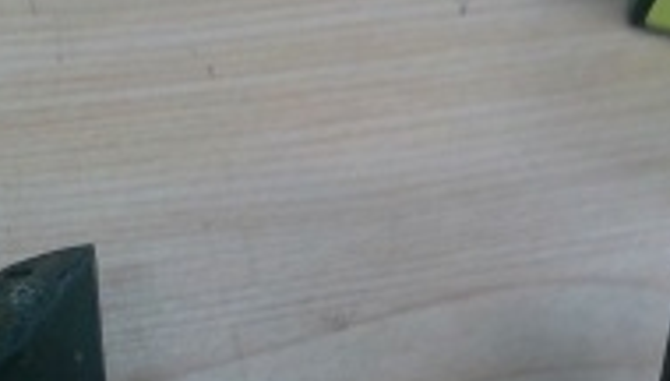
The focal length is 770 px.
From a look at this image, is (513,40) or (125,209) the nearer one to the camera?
(125,209)

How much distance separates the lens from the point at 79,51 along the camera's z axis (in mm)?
139

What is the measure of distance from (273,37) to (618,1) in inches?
2.66

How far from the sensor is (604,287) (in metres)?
0.120

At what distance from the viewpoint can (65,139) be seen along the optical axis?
128mm

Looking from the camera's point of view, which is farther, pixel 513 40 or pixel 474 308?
pixel 513 40

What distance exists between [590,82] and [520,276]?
4.3 cm

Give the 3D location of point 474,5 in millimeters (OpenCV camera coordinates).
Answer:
(26, -35, 151)

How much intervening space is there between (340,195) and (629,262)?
47mm

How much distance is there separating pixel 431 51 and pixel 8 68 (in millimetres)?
76

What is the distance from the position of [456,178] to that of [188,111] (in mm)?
47

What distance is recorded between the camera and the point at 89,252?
88mm

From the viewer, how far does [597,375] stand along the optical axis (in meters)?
0.112

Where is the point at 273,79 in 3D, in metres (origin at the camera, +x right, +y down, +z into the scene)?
(-0.011, -0.019, 0.138)

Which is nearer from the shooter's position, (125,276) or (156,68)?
(125,276)

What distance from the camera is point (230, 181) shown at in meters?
0.126

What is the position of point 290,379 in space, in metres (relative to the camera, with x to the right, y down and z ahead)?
(-0.006, 0.027, 0.108)

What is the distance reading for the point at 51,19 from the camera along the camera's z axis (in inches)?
5.61

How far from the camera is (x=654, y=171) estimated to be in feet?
0.435

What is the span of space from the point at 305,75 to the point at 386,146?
20 mm

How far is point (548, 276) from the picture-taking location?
0.120m
